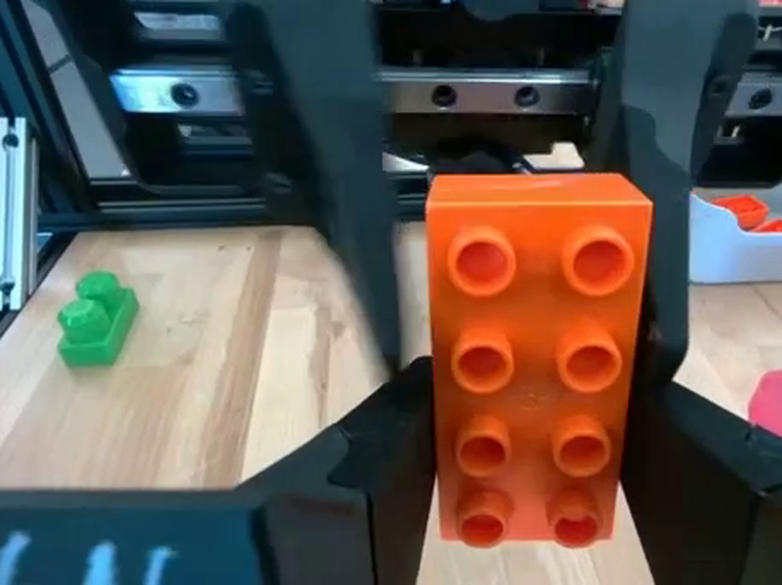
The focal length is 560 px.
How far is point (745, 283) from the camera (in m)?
0.48
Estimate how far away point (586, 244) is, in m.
0.08
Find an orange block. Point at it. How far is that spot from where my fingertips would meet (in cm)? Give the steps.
Where the fingertips would meet: at (519, 378), depth: about 10.9 cm
Orange block: at (538, 237), depth: about 8.1 cm
Ahead = object depth - fingertip depth = 8.1 - 10.9 = -2.8 cm
Right of the fingertips: about 0.0 cm
Down from the fingertips: about -2.5 cm
Straight-line distance = sqrt(ahead^2 + right^2 + down^2) = sqrt((-2.8)^2 + 0.0^2 + (-2.5)^2) = 3.8 cm
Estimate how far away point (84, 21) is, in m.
0.12
